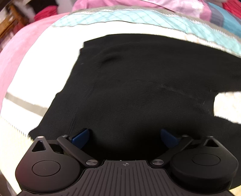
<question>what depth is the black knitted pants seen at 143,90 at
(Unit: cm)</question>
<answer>About 17.0 cm from the camera.</answer>
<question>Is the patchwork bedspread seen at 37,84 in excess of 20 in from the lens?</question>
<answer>No.</answer>
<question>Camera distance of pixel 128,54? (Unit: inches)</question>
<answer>Looks like 8.3 in.</answer>
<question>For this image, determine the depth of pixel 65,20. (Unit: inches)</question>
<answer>Pixel 65,20 sits about 11.6 in away.</answer>
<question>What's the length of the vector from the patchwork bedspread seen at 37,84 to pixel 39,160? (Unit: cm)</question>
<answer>It comes to 23.9 cm.</answer>
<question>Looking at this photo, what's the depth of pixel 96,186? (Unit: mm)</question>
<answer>About 41 mm.</answer>
